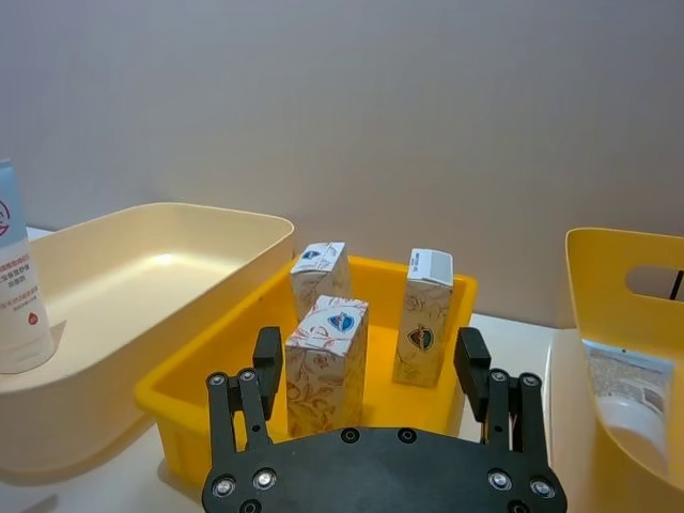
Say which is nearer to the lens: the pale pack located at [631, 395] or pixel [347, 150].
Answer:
pale pack located at [631, 395]
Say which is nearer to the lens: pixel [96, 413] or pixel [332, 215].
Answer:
pixel [96, 413]
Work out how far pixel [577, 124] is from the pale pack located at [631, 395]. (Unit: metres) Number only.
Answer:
0.229
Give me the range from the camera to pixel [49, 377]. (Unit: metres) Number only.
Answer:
0.368
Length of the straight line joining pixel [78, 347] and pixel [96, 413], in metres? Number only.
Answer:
0.169
